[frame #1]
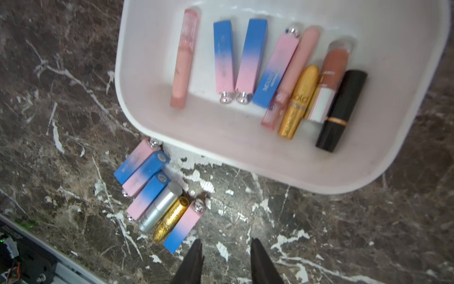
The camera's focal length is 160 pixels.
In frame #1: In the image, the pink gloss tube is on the right.
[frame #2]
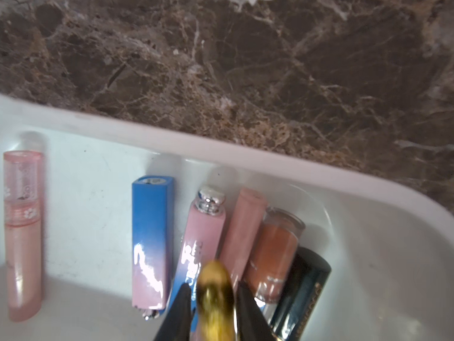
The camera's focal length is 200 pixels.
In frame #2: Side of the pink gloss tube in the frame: left.
